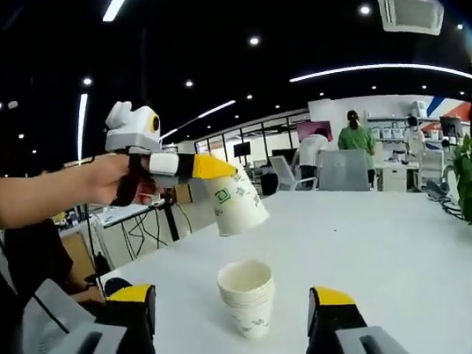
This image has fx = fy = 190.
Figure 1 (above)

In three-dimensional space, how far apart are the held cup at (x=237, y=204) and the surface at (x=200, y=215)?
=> The distance is about 3611 millimetres.
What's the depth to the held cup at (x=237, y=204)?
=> Estimated at 212 millimetres.
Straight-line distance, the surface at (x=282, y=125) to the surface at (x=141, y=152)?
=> Around 5695 millimetres.
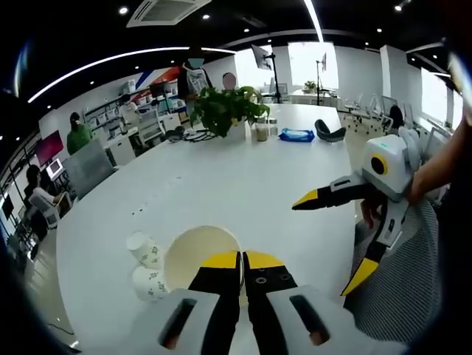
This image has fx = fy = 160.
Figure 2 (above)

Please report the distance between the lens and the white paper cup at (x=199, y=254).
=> It's about 124 millimetres away.
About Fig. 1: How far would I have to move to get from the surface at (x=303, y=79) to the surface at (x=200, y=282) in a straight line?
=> It's about 3868 millimetres.
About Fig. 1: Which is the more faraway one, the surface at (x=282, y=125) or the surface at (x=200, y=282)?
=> The surface at (x=282, y=125) is deeper.
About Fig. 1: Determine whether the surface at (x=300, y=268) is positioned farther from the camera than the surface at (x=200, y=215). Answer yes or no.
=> No.
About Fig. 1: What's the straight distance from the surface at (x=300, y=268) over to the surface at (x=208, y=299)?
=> My estimate is 217 millimetres.
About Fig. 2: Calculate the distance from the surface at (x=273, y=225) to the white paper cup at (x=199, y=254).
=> I'd say 244 millimetres.
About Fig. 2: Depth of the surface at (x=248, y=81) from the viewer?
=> Its depth is about 5054 millimetres.
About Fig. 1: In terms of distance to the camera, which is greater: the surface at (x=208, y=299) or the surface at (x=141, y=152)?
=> The surface at (x=208, y=299), by depth.
